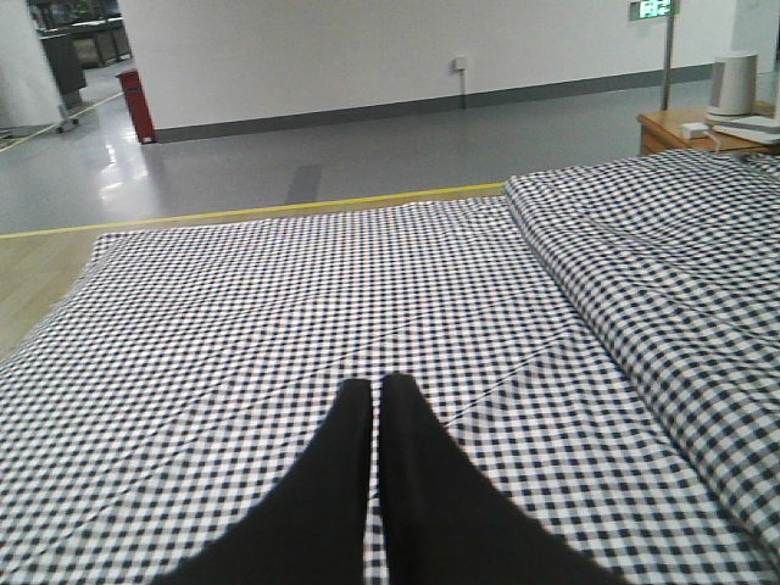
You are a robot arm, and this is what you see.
1. What depth would a depth sensor at the camera report for the white cylinder?
Options: 3 ft | 6 ft
6 ft
